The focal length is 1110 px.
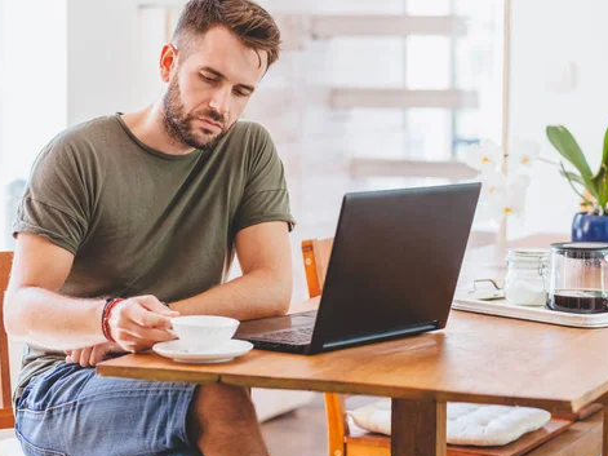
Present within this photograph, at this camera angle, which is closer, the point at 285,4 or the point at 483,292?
the point at 483,292

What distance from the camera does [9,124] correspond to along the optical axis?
339 cm

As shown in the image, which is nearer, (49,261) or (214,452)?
(214,452)

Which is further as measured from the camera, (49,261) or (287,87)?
(287,87)

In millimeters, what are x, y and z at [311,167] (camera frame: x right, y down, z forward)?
(31, -243, 4467)

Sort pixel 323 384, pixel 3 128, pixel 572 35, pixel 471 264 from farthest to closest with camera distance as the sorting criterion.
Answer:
pixel 572 35 → pixel 3 128 → pixel 471 264 → pixel 323 384

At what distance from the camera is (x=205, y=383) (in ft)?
5.03

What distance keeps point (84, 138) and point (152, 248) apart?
248 millimetres

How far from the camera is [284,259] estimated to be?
2.26 metres

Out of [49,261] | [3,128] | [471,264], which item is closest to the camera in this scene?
[49,261]

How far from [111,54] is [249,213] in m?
1.30

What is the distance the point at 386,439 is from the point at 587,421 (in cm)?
53

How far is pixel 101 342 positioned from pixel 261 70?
651mm

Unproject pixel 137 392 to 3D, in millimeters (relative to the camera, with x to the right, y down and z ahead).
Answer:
(-261, 257, 1745)

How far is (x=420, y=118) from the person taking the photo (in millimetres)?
5023

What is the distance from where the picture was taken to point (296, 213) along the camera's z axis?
438cm

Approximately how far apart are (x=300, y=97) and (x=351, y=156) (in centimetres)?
47

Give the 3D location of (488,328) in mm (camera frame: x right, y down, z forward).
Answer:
(316, 172, 1913)

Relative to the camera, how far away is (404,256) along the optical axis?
1.72 metres

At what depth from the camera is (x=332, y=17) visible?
176 inches

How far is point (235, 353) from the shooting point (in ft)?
5.15

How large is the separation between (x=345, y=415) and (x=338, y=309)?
0.91 meters

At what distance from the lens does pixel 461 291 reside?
228 cm
